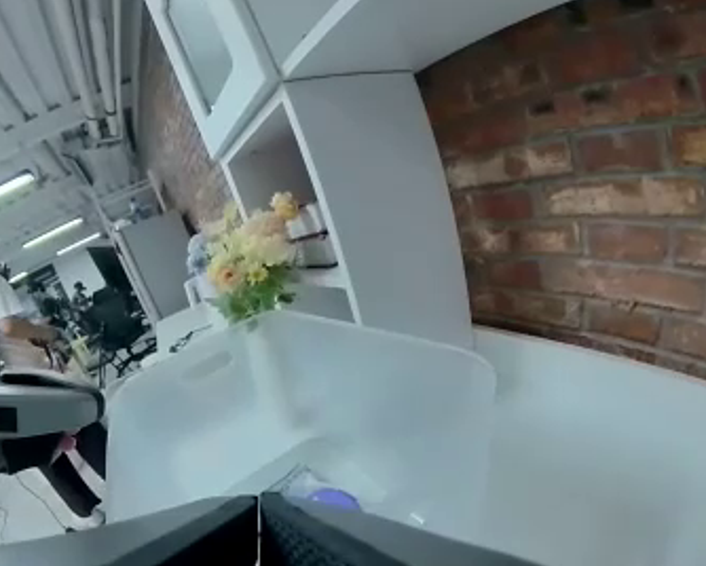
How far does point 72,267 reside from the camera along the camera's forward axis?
10.702ft

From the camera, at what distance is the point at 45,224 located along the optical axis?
2838 mm

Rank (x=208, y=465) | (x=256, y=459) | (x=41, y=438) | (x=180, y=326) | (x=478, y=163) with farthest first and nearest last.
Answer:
(x=180, y=326), (x=478, y=163), (x=256, y=459), (x=208, y=465), (x=41, y=438)

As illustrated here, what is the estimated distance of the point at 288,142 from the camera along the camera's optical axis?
624 mm

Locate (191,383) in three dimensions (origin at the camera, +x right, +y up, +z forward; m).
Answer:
(-0.220, -0.137, 0.388)

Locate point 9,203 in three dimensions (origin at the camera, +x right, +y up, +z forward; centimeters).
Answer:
(-403.6, 122.6, 250.5)

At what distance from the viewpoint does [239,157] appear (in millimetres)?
561

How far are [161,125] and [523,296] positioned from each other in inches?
95.07

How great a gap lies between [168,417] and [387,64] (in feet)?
1.856

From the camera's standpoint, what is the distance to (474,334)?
0.580 metres

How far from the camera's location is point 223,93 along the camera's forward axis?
0.423 m

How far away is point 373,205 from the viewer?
42.6 centimetres

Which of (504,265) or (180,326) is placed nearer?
(504,265)

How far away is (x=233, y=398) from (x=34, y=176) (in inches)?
139.45

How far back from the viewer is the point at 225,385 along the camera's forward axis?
421 millimetres

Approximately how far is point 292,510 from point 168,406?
1.223 feet

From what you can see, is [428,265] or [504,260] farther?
[504,260]
